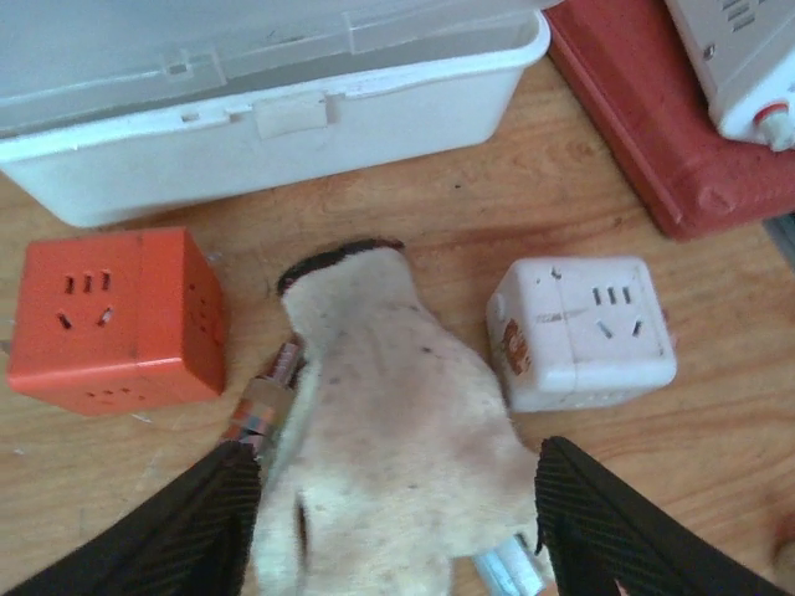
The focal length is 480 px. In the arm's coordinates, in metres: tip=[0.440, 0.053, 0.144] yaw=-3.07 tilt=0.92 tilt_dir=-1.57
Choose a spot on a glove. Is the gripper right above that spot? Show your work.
Glove: pixel (401, 474)
Going straight down, the gripper lands at: (382, 489)
Gap right in the picture ≈ 0.006 m
Gap up in the picture ≈ 0.006 m
Picture right, in the arm's axes = (cos(yaw), sin(yaw)) = (cos(-3.07), sin(-3.07)) = (-0.997, -0.072)
Picture up, in the arm's axes = (-sin(yaw), cos(yaw)) = (0.072, -0.997)
Move = gap right · picture right + gap up · picture up = 0.006 · (-0.997, -0.072) + 0.006 · (0.072, -0.997) = (-0.006, -0.006) m
Target = tip + move = (0.440, 0.053) + (-0.006, -0.006) = (0.434, 0.047) m
Distance to move = √((-0.006)² + (-0.006)²) = 0.008 m
Lined up (within 0.02 m)? 0.008 < 0.02, so yes
